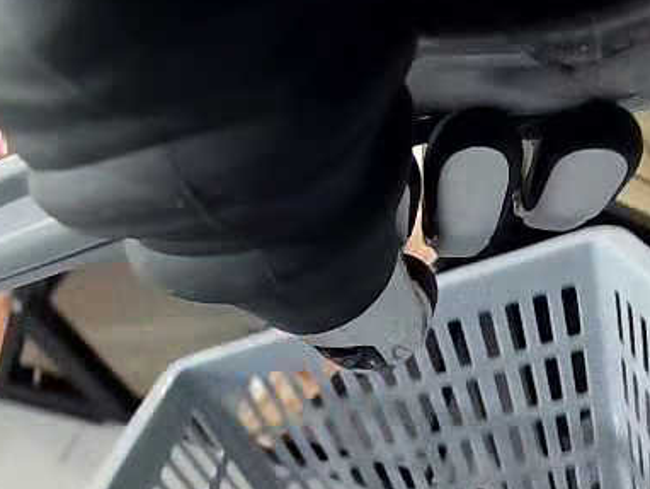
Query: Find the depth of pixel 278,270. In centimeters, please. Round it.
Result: Looks like 7 cm.
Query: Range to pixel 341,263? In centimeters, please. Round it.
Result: Pixel 341,263 sits about 7 cm away.
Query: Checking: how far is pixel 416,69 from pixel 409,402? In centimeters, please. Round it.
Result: My estimate is 27 cm.
